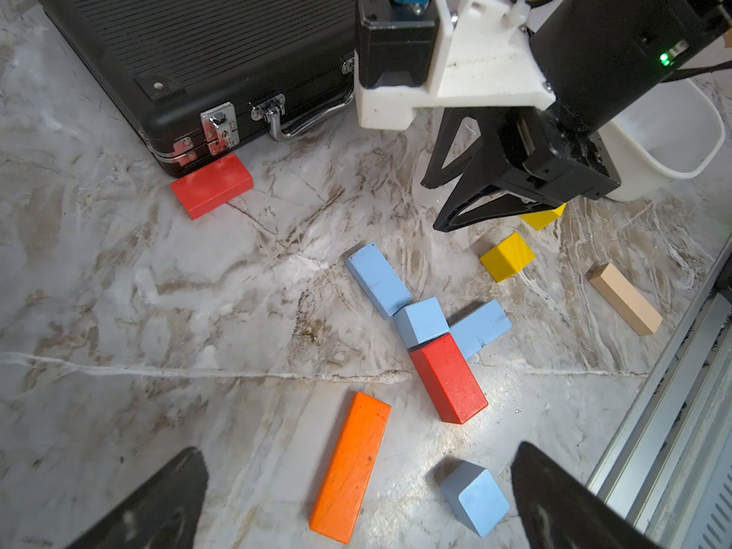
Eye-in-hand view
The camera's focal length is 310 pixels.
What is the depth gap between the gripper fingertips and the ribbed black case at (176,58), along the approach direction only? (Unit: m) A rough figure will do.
It's 0.22 metres.
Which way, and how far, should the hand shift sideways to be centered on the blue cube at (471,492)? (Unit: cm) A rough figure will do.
Estimate: 8 centimetres to the right.
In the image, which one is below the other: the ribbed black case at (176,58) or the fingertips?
In the image, the fingertips are below the ribbed black case at (176,58).
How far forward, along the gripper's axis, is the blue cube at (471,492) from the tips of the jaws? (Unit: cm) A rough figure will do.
7 centimetres.
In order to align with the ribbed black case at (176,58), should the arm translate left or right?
That's left.
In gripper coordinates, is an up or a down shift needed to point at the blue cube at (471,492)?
It's down.
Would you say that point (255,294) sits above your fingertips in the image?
Yes.
